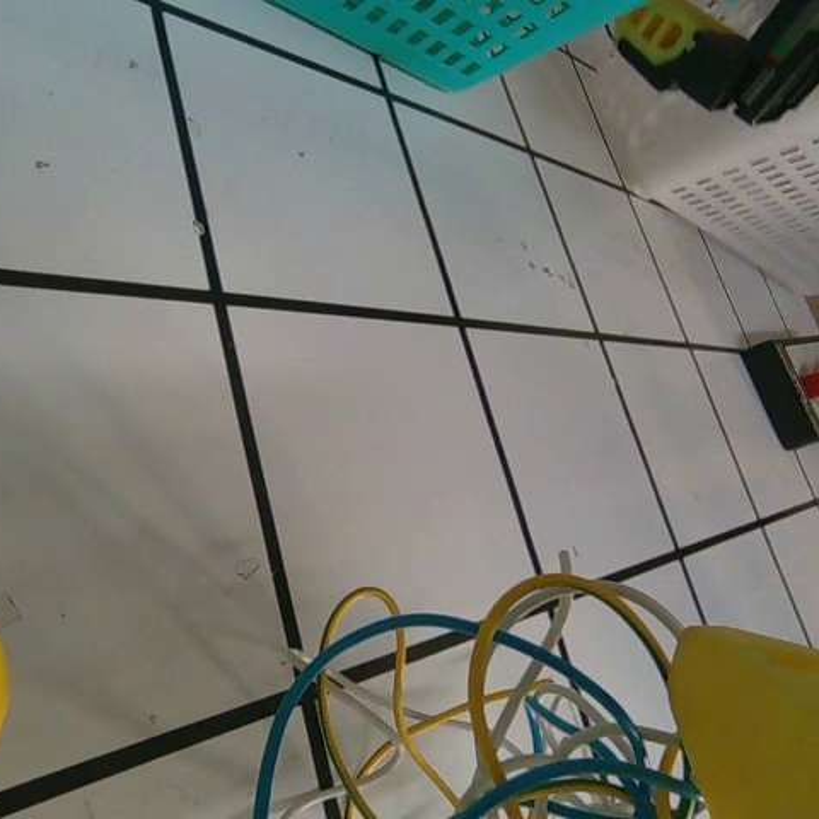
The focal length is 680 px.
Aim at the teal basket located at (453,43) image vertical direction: up
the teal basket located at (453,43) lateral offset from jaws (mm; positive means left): -46
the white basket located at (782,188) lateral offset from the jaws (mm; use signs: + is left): -263
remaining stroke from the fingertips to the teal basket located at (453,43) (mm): 226
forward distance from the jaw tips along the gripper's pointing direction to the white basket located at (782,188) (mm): 341
